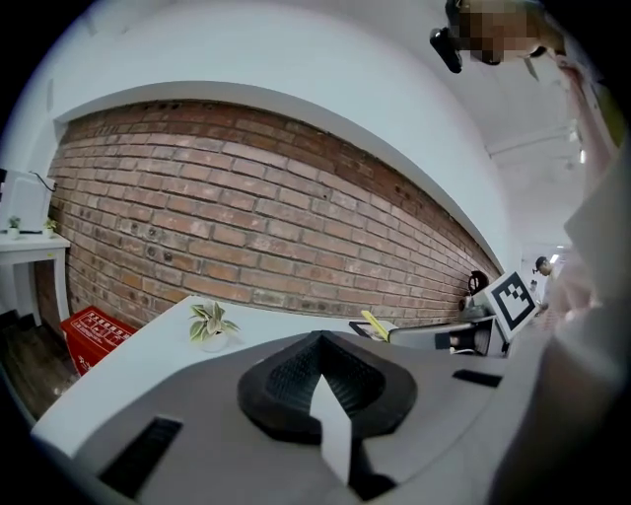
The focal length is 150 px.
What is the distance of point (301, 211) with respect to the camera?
49.7cm

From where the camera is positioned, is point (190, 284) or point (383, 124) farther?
point (383, 124)

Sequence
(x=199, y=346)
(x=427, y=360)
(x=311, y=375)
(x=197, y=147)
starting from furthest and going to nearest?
(x=197, y=147) → (x=199, y=346) → (x=311, y=375) → (x=427, y=360)

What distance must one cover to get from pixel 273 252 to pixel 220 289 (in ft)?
0.70

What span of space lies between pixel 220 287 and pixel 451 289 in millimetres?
1346

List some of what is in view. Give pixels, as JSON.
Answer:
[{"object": "knife", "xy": [375, 324]}]

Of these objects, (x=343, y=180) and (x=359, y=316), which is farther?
(x=359, y=316)

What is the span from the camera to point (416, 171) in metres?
0.52

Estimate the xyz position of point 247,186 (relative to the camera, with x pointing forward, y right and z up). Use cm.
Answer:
(43.8, -22.7, 22.2)

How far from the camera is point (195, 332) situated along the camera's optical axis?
18.1 cm

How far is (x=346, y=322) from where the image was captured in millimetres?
529

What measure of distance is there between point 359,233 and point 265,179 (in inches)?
15.63

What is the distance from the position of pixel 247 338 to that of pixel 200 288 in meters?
0.26

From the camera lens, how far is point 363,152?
0.56m

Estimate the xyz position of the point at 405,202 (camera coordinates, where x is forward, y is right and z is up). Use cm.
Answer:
(64.7, 43.5, 25.4)

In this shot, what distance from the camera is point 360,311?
59.1 centimetres

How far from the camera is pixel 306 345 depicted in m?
0.09

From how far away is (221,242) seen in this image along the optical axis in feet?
1.38
